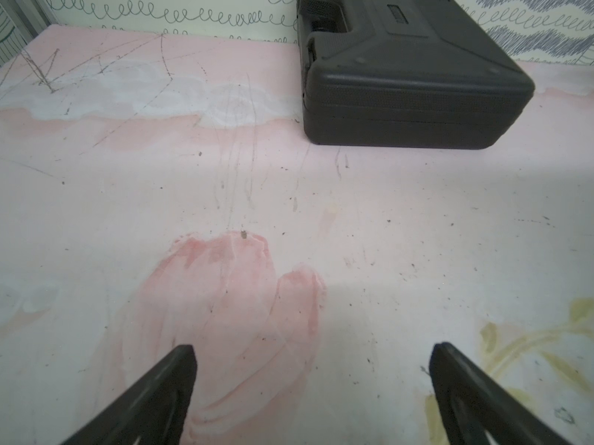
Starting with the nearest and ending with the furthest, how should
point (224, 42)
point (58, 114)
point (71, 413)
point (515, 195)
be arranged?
point (71, 413), point (515, 195), point (58, 114), point (224, 42)

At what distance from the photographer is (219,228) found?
7.06 inches

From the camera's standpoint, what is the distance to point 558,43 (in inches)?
14.25

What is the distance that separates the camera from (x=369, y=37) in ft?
0.68

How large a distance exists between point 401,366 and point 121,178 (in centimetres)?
22.9

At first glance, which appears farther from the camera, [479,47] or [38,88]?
[38,88]

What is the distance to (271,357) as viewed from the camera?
138 millimetres

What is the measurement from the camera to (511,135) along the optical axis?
249 mm

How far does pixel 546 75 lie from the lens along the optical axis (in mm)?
324

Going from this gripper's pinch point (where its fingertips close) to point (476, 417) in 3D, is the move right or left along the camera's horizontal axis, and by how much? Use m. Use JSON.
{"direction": "right", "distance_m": 0.047}

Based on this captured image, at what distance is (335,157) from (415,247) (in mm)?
99

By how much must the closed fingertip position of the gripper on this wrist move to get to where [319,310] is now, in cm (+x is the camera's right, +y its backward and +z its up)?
(0.7, -5.6, -0.2)

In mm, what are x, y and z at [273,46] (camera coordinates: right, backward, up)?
(-29, -321, 214)

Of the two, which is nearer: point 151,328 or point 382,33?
point 151,328

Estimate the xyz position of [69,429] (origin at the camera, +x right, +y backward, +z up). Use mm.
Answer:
(-103, -122, -88)

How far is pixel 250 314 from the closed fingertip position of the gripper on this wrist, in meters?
0.06

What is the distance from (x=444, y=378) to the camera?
8.7 centimetres

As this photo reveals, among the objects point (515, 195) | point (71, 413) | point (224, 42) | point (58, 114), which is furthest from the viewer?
point (224, 42)

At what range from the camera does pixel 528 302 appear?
157 millimetres

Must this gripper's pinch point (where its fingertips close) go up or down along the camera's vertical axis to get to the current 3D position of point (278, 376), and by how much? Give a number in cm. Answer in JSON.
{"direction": "down", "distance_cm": 2.7}

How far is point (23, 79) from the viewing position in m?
0.26

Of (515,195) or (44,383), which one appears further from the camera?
(515,195)

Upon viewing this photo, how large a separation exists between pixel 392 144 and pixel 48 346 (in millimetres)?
264

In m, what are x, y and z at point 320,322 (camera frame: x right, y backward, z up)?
(0.014, -0.148, -0.055)

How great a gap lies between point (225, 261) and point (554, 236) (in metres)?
0.25

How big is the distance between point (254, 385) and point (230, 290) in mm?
51

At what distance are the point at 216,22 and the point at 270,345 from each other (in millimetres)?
395
